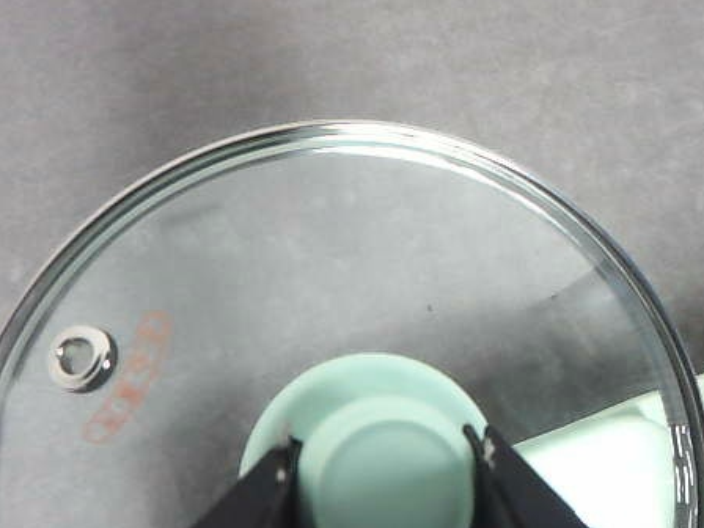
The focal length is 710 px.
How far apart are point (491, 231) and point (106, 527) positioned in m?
0.26

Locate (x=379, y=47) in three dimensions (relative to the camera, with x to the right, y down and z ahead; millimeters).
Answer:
(17, -135, 451)

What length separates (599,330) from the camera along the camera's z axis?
41.0cm

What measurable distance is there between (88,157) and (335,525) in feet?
1.16

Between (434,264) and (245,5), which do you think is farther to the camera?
(245,5)

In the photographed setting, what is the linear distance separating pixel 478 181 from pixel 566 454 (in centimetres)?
18.0

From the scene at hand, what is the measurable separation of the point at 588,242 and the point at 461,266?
248 millimetres

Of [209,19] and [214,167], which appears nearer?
[214,167]

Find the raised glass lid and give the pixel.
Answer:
(330, 381)

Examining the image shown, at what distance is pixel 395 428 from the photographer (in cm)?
10.8

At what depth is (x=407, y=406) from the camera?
110 millimetres

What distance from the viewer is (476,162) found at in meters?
0.17

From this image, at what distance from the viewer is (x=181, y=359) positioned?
0.38 metres

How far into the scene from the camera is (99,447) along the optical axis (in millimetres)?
366

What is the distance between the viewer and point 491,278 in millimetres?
413

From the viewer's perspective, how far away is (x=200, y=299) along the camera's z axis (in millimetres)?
393

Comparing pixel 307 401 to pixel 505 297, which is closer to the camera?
pixel 307 401

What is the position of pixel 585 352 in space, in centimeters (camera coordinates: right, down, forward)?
(13.5, 5.1, 40.6)
